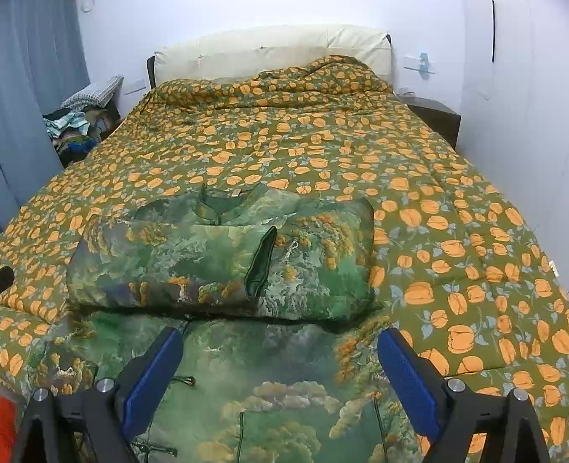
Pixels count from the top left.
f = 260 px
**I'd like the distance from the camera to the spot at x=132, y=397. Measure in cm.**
Roughly 5.8 cm.

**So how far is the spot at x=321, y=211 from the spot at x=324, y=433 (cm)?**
Roughly 28.6 cm.

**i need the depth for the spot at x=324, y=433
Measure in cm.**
Roughly 17.6 cm.

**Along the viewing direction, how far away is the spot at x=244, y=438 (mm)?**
Roughly 175 mm.

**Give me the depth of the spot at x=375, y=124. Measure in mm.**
Roughly 930 mm.

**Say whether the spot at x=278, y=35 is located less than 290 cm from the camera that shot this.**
Yes.

